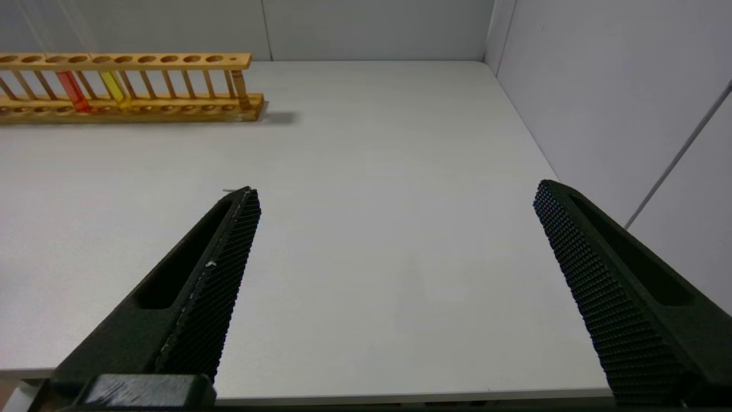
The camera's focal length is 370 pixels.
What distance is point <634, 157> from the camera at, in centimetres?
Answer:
36.5 centimetres
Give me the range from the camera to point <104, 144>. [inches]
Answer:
18.8 inches
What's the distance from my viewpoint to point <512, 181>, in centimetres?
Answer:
48.4 centimetres
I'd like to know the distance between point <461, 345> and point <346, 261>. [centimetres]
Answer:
12.5 centimetres
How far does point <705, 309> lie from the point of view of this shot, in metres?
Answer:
0.076 metres
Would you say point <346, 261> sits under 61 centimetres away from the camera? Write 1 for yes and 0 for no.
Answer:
1
